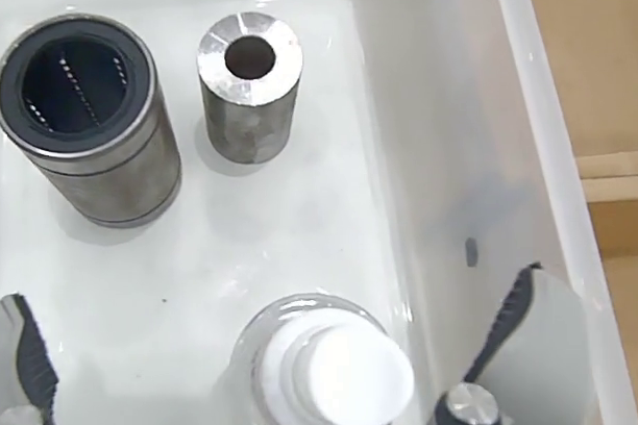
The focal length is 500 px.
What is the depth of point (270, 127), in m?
0.194
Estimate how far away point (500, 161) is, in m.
0.139
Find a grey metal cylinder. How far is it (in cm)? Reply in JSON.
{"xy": [80, 105], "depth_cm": 18.2}
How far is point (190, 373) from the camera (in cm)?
20.6
